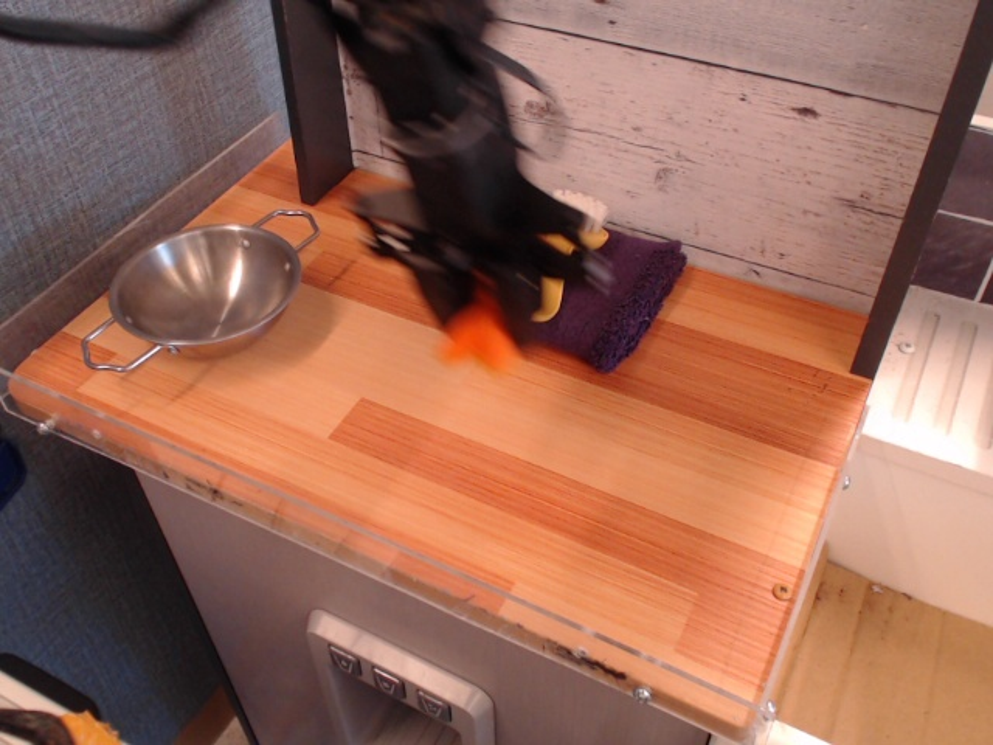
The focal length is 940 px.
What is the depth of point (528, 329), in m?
0.38
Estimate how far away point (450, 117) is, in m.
0.31
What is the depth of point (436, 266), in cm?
37.1
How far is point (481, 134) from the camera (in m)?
0.31
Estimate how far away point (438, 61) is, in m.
0.29
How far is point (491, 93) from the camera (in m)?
0.32
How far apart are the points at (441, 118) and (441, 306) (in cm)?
9.8
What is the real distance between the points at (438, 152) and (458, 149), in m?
0.007
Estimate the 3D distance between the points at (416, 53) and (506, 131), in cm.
5.9
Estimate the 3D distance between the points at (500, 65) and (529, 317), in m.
0.10
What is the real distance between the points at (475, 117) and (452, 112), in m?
0.01
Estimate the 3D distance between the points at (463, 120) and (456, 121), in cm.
0.2
